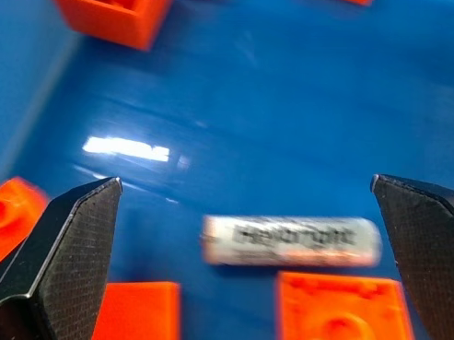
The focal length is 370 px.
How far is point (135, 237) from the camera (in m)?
0.126
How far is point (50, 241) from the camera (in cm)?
6.6
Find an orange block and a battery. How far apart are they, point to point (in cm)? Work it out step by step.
Orange block: at (345, 328), depth ~ 9.7 cm
Battery: at (235, 240), depth ~ 11.4 cm
Gap in the image plane ~ 3.4 cm
Depth gap = 11.4 - 9.7 = 1.7 cm
Straight-line distance = sqrt(gap in the image plane**2 + depth gap**2) = sqrt(3.4**2 + 1.7**2) = 3.8 cm
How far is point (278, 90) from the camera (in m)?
0.148
